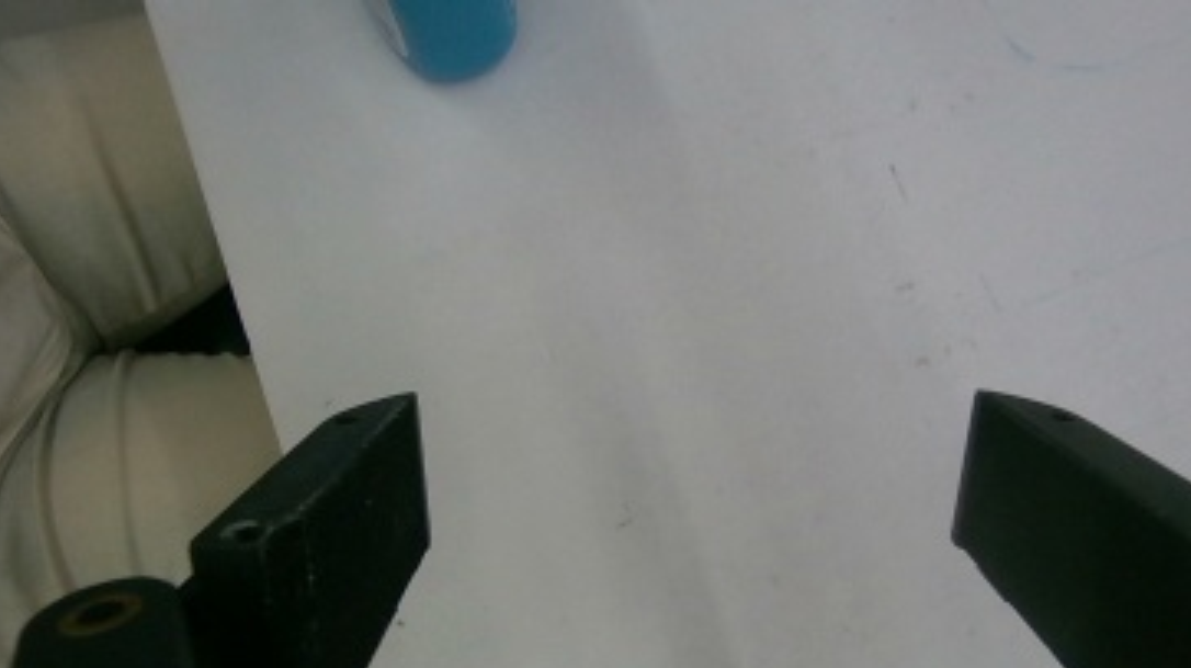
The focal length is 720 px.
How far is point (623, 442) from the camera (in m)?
0.24
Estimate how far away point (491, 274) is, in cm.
25.2
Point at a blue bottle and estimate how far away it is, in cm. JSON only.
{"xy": [452, 37], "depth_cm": 23.7}
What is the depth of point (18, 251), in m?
0.36
